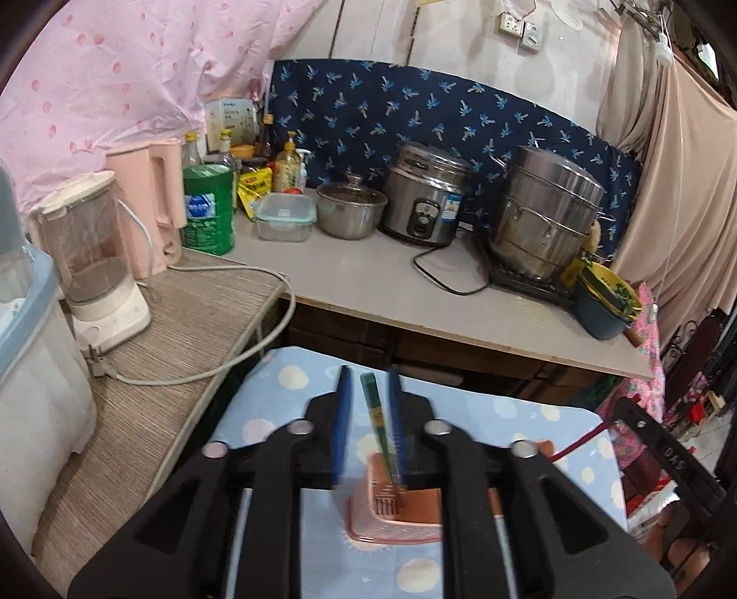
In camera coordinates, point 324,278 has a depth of 0.564 meters.
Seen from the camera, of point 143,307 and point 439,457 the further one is point 143,307.
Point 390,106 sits 0.775 meters from the camera.
